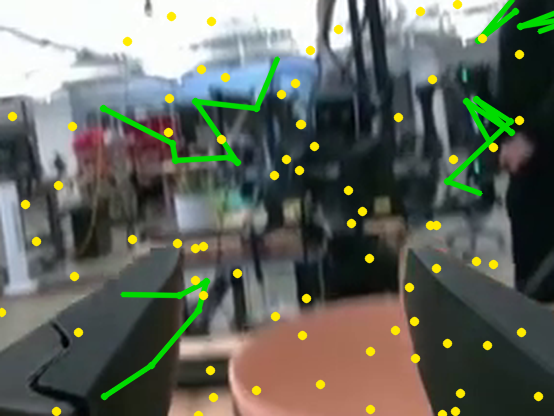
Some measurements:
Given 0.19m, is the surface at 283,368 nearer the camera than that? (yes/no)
no
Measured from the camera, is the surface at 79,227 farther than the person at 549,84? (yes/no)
yes
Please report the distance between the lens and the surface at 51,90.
It's 5.28m away.
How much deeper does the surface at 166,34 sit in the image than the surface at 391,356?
Approximately 4.75m.
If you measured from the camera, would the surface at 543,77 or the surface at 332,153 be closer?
Going with the surface at 332,153.
